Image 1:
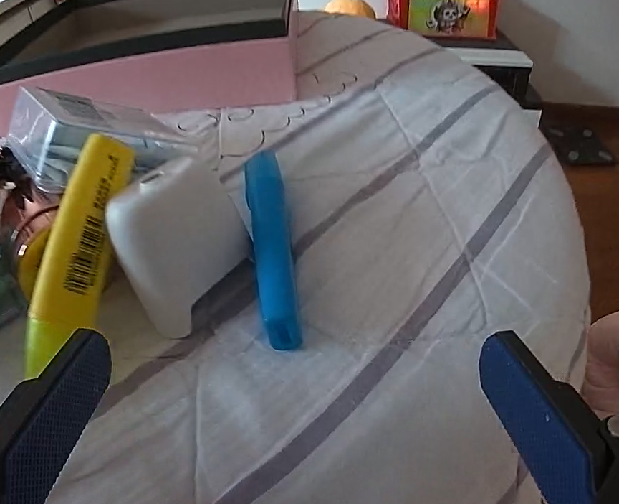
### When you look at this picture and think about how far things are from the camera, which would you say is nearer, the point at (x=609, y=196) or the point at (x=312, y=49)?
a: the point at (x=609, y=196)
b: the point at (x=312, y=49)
b

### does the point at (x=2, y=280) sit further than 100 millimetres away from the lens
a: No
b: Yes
b

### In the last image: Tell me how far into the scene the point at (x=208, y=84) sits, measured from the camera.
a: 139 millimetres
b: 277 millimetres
b

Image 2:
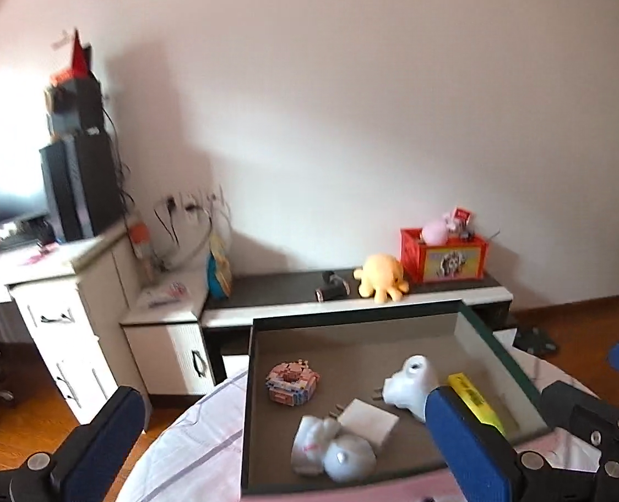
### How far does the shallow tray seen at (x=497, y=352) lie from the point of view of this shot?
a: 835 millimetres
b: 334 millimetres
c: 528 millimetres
b

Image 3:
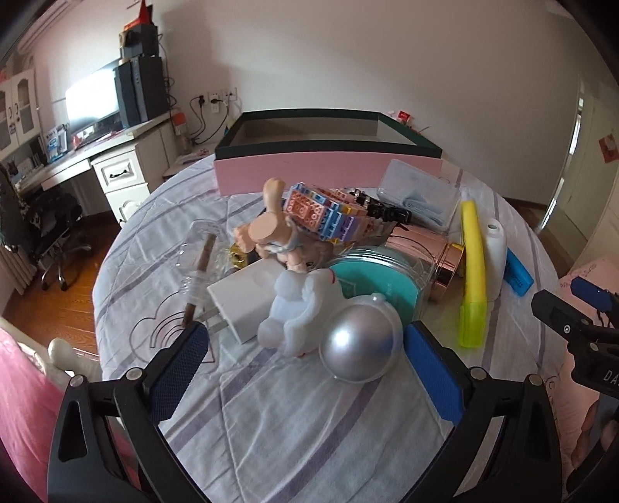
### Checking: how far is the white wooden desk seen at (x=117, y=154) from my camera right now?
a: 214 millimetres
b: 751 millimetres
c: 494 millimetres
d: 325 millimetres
b

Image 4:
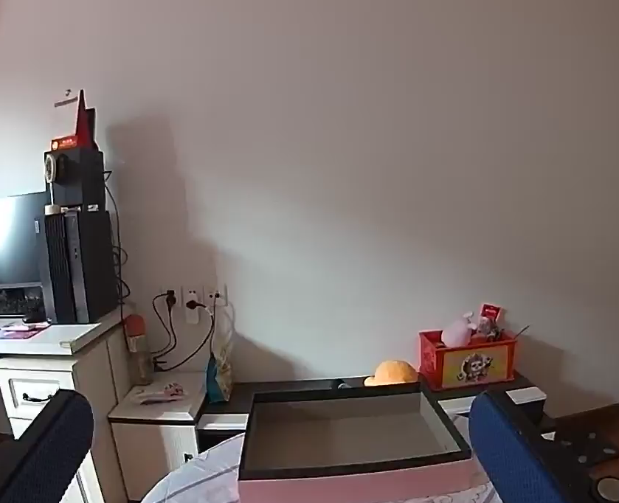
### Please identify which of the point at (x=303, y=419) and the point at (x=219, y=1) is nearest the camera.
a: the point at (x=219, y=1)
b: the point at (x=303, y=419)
b

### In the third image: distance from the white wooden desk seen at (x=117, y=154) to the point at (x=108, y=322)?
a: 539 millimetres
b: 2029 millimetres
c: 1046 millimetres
c

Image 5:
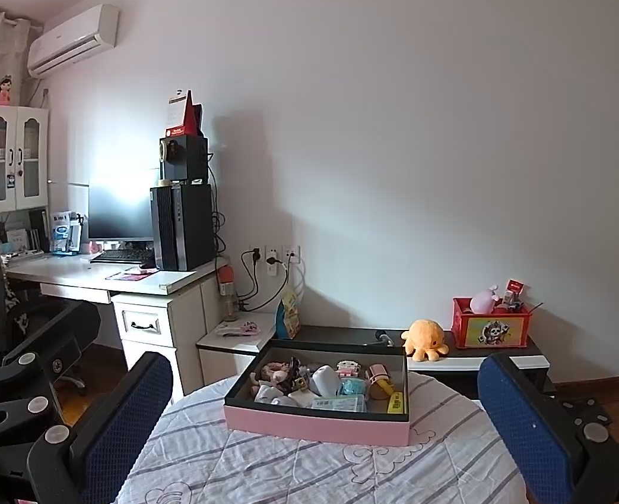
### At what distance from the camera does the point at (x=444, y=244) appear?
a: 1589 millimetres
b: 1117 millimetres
a

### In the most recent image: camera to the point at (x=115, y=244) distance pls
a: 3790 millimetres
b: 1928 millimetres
b

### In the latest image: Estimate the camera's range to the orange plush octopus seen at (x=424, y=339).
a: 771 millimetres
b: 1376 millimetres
b

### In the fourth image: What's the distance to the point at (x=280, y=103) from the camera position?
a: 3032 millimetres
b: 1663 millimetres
b

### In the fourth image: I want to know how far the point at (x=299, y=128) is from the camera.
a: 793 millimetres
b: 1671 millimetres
b

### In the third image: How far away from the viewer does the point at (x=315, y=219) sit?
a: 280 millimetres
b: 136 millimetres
b

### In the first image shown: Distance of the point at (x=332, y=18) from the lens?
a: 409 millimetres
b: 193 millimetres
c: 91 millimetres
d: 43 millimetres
a

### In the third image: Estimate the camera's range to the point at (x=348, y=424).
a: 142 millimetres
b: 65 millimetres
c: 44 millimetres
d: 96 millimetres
d

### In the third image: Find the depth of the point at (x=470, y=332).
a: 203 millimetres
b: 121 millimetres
b

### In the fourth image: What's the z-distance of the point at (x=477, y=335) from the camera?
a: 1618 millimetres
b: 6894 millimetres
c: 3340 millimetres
a

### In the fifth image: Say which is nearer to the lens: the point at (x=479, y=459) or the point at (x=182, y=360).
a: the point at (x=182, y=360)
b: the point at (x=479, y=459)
b

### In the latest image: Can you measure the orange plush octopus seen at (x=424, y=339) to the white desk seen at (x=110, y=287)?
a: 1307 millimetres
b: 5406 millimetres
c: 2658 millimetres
a

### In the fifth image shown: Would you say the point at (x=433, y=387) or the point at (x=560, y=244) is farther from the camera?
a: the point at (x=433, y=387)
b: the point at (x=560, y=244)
b

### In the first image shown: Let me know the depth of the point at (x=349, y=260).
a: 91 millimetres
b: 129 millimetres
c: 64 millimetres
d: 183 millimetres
d

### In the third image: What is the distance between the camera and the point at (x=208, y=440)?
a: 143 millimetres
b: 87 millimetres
b

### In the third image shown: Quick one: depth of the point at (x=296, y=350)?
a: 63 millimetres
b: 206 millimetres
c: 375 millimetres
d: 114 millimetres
d

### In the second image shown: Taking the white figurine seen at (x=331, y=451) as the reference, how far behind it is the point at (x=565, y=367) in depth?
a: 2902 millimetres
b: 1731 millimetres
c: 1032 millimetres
c

